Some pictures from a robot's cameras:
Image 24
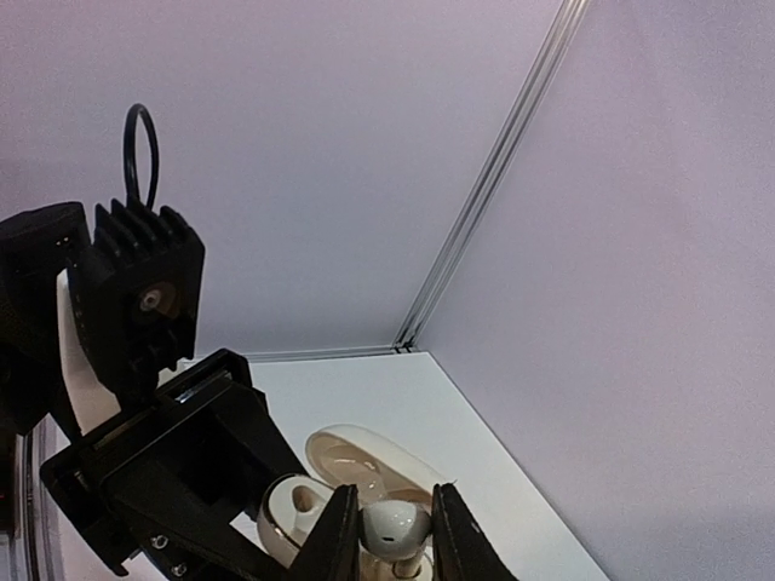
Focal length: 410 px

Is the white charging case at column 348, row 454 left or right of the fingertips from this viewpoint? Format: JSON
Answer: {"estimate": "left"}
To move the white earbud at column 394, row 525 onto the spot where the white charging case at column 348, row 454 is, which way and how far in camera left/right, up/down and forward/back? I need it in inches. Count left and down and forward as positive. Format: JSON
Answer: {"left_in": 0.5, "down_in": -0.3, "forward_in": 1.1}
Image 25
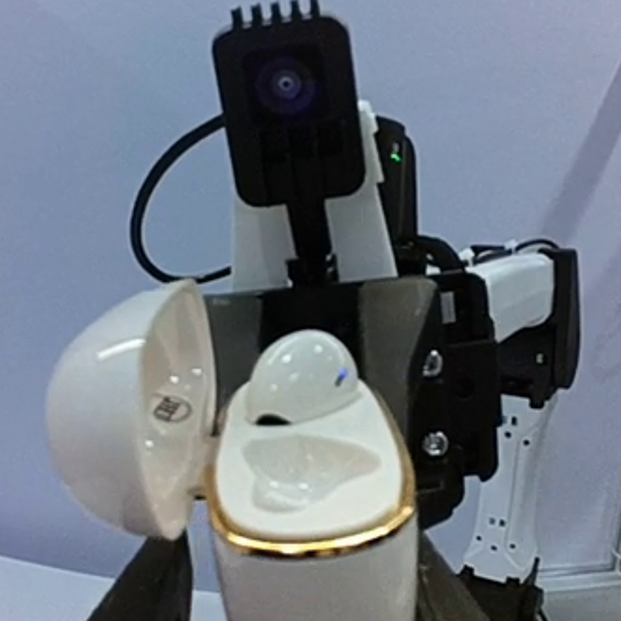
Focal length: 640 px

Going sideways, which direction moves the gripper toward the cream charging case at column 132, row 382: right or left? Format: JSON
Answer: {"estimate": "left"}
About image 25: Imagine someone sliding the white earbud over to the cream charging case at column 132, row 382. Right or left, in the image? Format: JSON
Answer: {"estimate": "left"}
